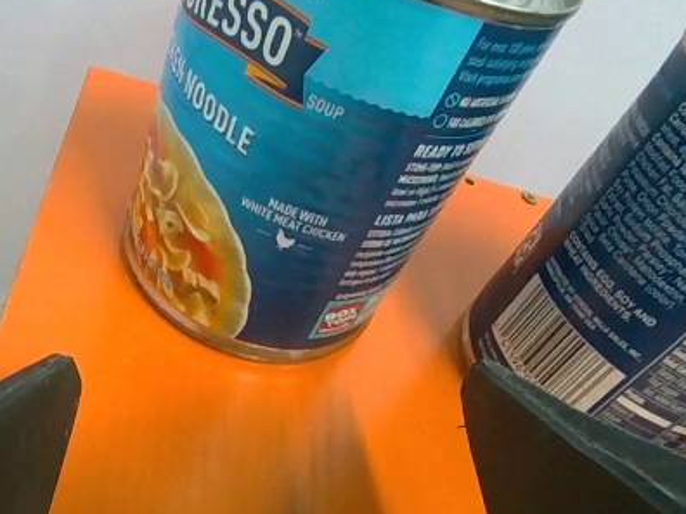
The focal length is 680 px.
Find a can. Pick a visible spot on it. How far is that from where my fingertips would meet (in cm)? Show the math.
Where the fingertips would meet: at (263, 375), depth ≈ 14.9 cm
Can: at (369, 14), depth ≈ 12.2 cm
Forward = object depth - fingertip depth = 12.2 - 14.9 = -2.7 cm
Right of the fingertips ≈ 2.0 cm
Down from the fingertips ≈ -6.9 cm
Total distance = √(forward² + right² + down²) = √((-2.7)² + 2.0² + (-6.9)²) = 7.7 cm
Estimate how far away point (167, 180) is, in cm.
16.9
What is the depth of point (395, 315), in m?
0.224
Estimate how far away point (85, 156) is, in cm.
22.8
